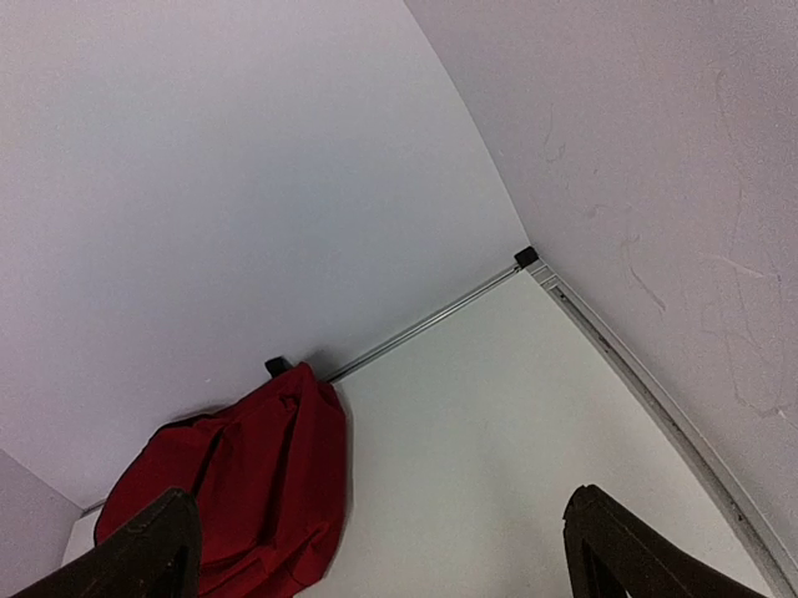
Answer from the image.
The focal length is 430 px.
the student bag near column 249, row 486 offset from gripper (L/R) = 16.0 cm to the left
fingertip plane to the student bag near column 249, row 486 = 23.6 cm
